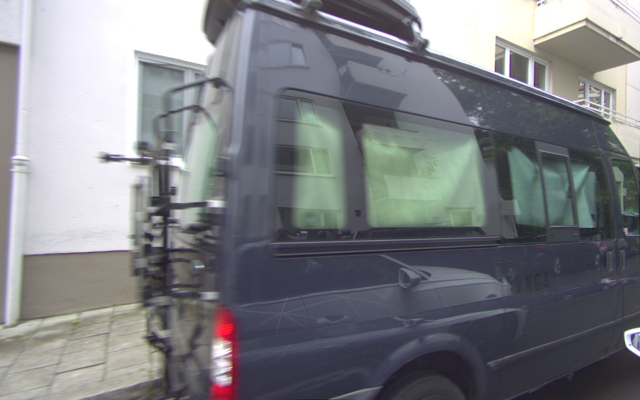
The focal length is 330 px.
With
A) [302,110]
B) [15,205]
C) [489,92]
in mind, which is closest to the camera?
[302,110]

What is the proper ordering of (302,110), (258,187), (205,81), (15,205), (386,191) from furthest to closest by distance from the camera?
(15,205) → (205,81) → (386,191) → (302,110) → (258,187)

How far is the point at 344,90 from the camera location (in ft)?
4.70

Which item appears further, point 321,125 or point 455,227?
point 455,227

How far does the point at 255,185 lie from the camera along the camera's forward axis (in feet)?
3.77

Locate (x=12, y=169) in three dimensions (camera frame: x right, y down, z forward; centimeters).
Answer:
(-357, -37, 378)

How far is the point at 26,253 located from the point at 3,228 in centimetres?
36

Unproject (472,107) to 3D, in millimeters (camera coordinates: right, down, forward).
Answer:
(843, -514, 1850)

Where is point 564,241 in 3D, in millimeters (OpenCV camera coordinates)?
(1634, 254, 2215)

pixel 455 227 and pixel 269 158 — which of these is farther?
pixel 455 227

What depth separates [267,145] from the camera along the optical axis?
122 centimetres

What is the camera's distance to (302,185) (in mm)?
1286

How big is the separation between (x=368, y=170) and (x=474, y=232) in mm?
719

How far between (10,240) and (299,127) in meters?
4.31

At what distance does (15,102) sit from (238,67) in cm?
426

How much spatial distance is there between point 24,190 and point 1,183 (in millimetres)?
218

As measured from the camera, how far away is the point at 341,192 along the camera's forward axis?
4.76ft

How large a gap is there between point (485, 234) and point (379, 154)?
2.56 ft

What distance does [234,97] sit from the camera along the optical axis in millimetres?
1161

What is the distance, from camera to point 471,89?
1916mm

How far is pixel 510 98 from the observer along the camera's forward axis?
2143mm

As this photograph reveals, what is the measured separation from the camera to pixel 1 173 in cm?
382
